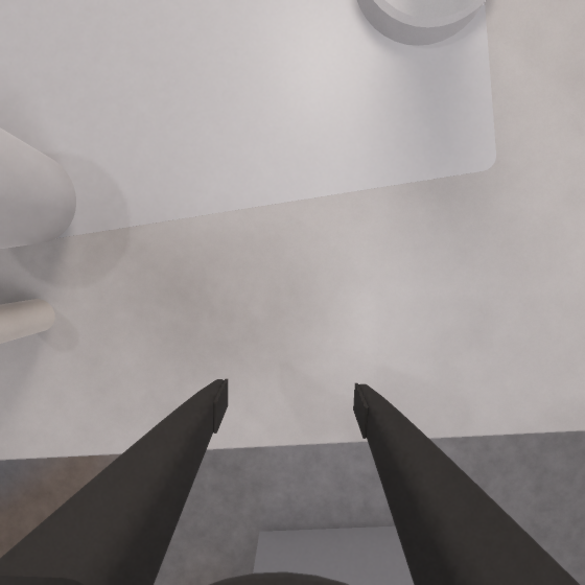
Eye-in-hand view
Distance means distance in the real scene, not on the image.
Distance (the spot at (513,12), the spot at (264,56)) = 16 centimeters
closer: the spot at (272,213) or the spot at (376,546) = the spot at (272,213)
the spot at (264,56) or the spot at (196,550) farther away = the spot at (196,550)
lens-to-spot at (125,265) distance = 24 centimeters
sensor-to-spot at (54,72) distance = 22 centimeters
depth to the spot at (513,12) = 21 centimeters
